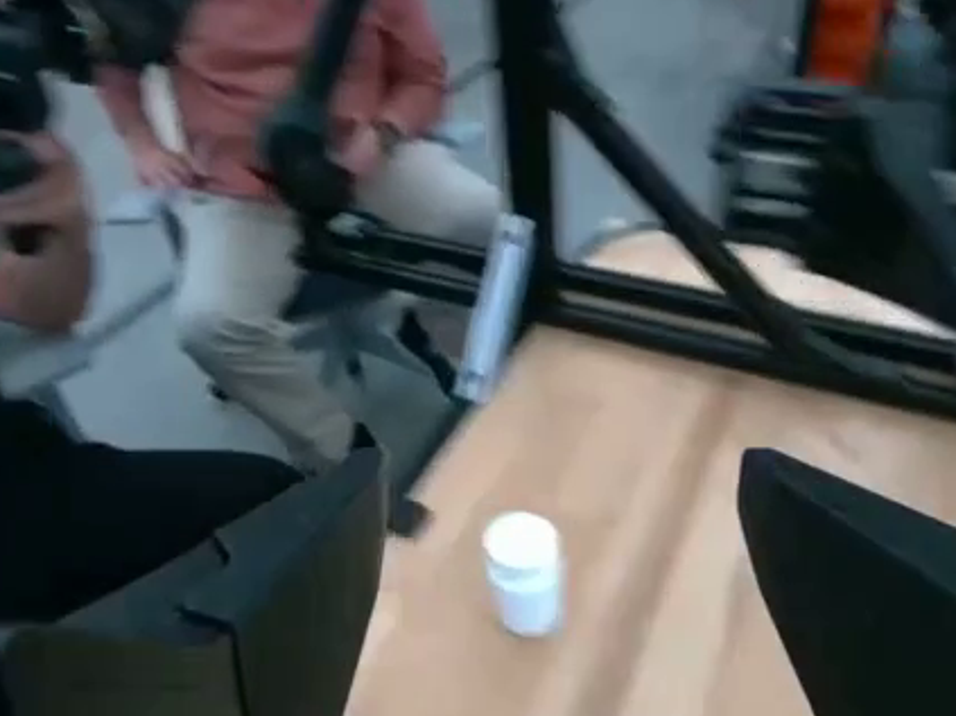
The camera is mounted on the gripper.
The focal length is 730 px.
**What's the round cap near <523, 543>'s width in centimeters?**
4 centimeters

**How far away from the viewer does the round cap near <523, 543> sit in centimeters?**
39 centimeters

